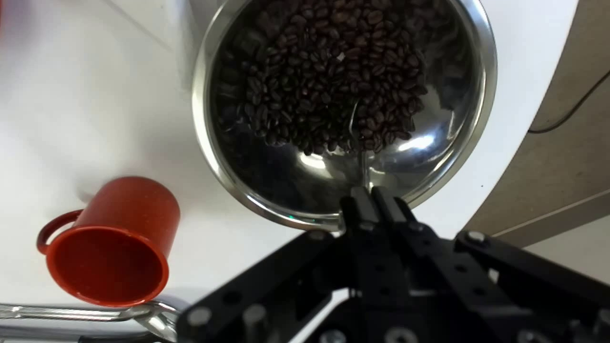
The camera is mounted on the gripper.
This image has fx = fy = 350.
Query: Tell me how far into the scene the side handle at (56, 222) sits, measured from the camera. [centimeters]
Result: The distance from the camera to the side handle at (56, 222) is 31.5 centimeters.
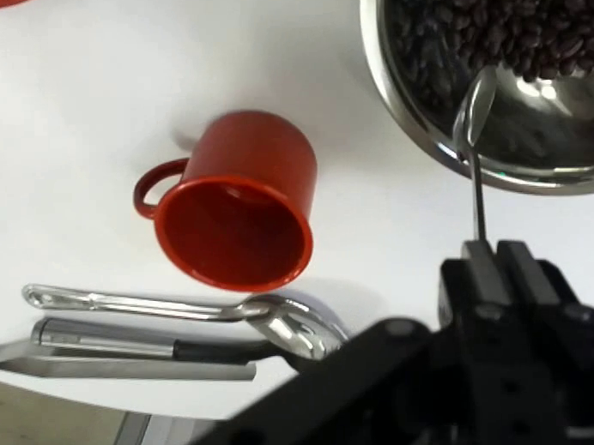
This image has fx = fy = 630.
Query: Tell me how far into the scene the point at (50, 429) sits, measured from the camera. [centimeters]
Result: The distance from the camera to the point at (50, 429) is 235.3 centimeters.
